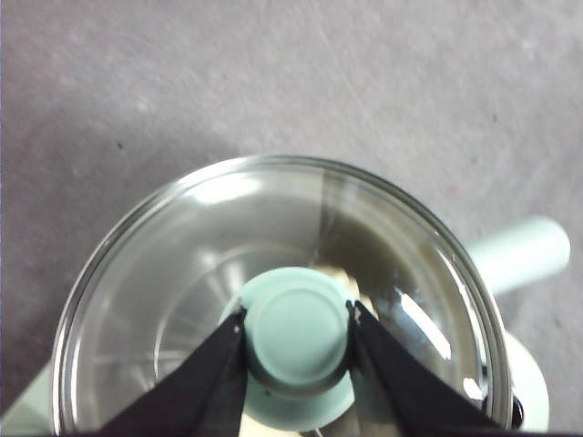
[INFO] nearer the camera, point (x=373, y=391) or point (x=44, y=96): Point (x=373, y=391)
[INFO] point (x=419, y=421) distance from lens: 0.07m
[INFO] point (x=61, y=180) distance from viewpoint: 0.30m
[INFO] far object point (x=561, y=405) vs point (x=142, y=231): Point (x=561, y=405)
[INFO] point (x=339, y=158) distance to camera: 0.34m
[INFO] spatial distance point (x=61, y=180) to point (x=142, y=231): 0.18m
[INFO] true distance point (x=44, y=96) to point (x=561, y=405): 0.46m
